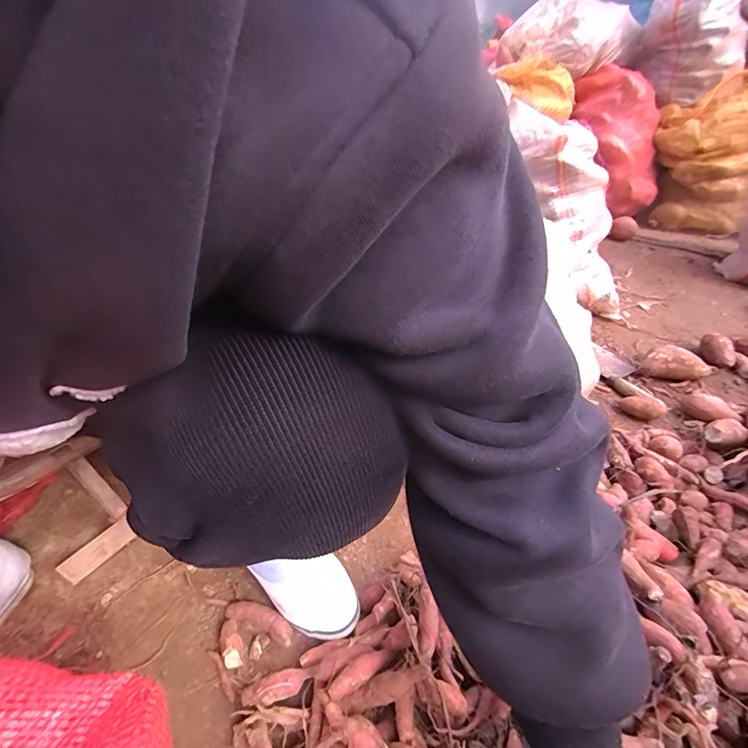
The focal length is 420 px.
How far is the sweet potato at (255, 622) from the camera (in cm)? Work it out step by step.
Opposite edges: (227, 606), (292, 638)
Actual size ≈ 8.3 cm
Size in the image = sqrt((292 - 227)^2 + (638 - 606)^2) = 72 px
Depth = focal length * actual size / size in the image = 420 * 8.3 / 72 = 48.4 cm
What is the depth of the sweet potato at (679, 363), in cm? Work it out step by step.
Opposite edges: (643, 357), (712, 372)
Actual size ≈ 14.8 cm
Size in the image = sqrt((712 - 643)^2 + (372 - 357)^2) = 71 px
Depth = focal length * actual size / size in the image = 420 * 14.8 / 71 = 87.5 cm
